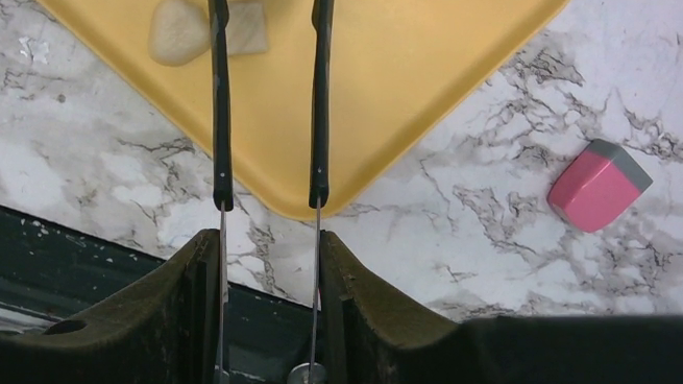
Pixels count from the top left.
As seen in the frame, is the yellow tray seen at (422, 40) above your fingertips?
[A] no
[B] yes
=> B
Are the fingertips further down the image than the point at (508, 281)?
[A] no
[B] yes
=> A
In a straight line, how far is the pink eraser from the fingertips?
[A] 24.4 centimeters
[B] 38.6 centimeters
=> A
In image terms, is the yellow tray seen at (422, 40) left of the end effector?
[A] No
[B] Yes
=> A
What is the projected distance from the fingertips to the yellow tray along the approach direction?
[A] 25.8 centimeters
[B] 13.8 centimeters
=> B
